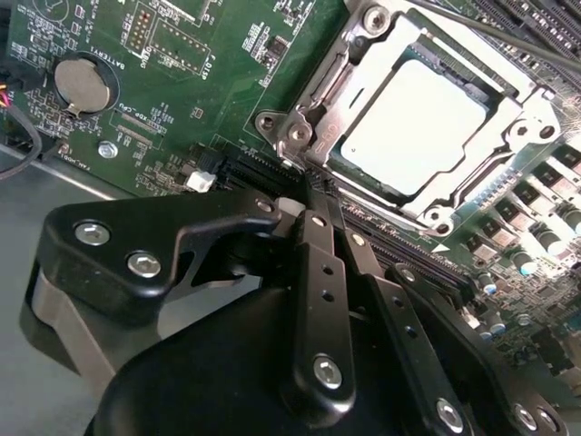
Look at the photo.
Prompt: How much farther from the camera is the surface at column 241, row 272 than the surface at column 474, row 380?
Response: approx. 0.021 m

Prompt: What's the distance from my viewpoint to the cpu cover at column 508, row 122?
Response: approx. 0.132 m

Prompt: The cpu cover at column 508, row 122 and the green motherboard at column 182, row 82: distance?
Response: approx. 0.123 m

Prompt: How far off is the surface at column 231, row 265 from the surface at column 497, row 70?
Response: approx. 0.115 m

